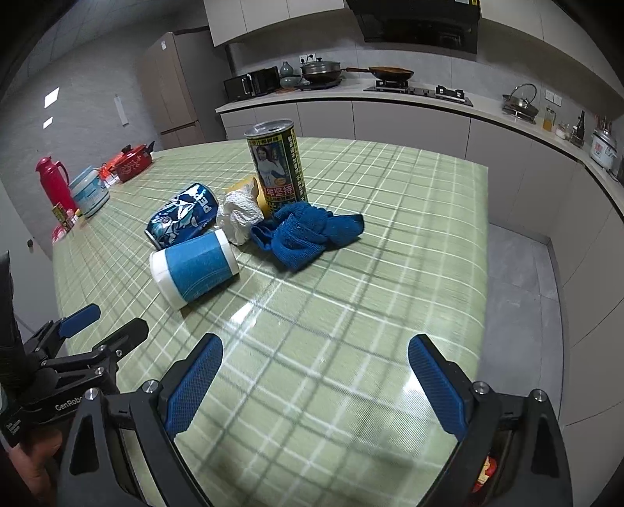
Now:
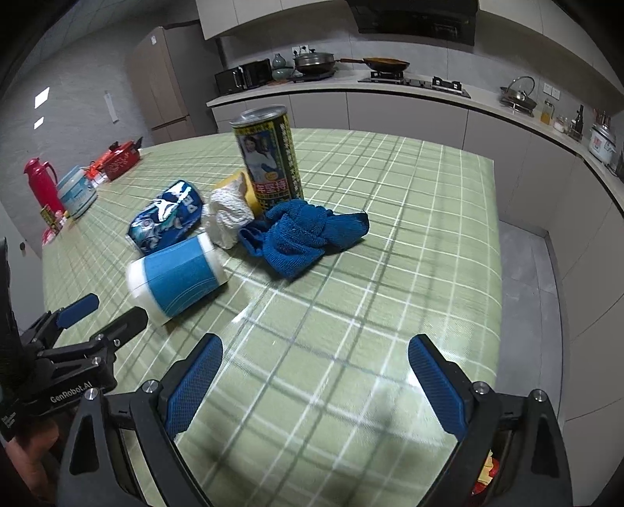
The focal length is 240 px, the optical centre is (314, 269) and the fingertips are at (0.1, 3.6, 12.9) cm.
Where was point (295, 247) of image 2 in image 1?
[299, 242]
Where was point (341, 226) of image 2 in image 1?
[339, 225]
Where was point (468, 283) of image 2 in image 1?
[453, 276]
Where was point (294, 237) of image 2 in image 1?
[299, 234]
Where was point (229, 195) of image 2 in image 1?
[243, 197]
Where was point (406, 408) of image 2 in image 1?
[393, 381]
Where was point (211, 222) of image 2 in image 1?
[225, 221]
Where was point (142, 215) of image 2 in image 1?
[161, 213]
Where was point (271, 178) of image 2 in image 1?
[279, 183]
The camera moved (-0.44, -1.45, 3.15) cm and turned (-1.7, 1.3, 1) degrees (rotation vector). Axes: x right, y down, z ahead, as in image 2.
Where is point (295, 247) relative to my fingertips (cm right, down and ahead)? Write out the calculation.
Match in image 1: (299, 242)
Lens distortion: small
With the camera's turn undone = (299, 242) rotated by (1.7, -1.3, -1) degrees = (293, 235)
Parallax in y = 235 - 247 = -12 px
Pixels from centre = 235 - 269 = -34 px
Depth = (focal length * move down - pixels from centre * move ahead) / parallax = (240 * (-1.45) - (-34) * 3.15) / (-12) = (-348 - (-107.1)) / (-12) = -240.9 / (-12) = 20.1 cm
Right of the camera = (x - centre x) * depth / focal length = (295 - 314) * 20.1 / 240 = -1.6 cm
Down from the camera = (y - centre y) * depth / focal length = (247 - 269) * 20.1 / 240 = -1.8 cm
Offset = (right, down, depth) - fingertips = (-1.6, -1.8, 20.1) - (0.1, 3.6, 12.9) = (-1.7, -5.4, 7.2) cm
Between the fingers? no
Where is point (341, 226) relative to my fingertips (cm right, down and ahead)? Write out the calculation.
Match in image 1: (339, 225)
Lens distortion: small
With the camera's turn undone = (339, 225) rotated by (1.7, -1.3, -1) degrees = (333, 217)
Parallax in y = 217 - 226 = -9 px, too small to triangulate
Depth by eye ≈ 21.8 cm
Right of the camera = (x - centre x) * depth / focal length = (341 - 314) * 21.8 / 240 = 2.5 cm
Down from the camera = (y - centre y) * depth / focal length = (226 - 269) * 21.8 / 240 = -3.9 cm
Offset = (right, down, depth) - fingertips = (2.5, -3.9, 21.8) - (0.1, 3.6, 12.9) = (2.4, -7.5, 8.9) cm
Between the fingers? no
